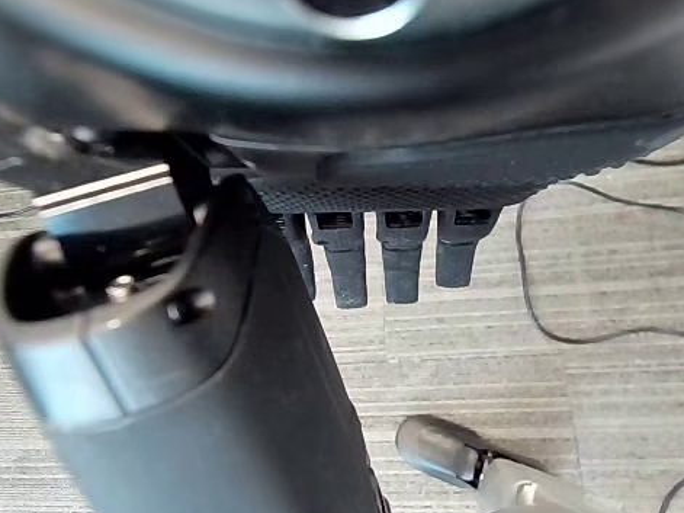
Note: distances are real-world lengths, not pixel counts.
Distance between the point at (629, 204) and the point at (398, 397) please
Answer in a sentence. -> The distance is about 0.453 meters.
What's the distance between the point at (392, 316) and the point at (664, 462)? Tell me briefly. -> ~0.411 meters
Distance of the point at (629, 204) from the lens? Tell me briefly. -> About 0.630 meters from the camera.
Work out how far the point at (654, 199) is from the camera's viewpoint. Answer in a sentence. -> I'd estimate 0.624 meters.
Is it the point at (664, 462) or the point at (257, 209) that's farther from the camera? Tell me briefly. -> The point at (664, 462), I'd say.
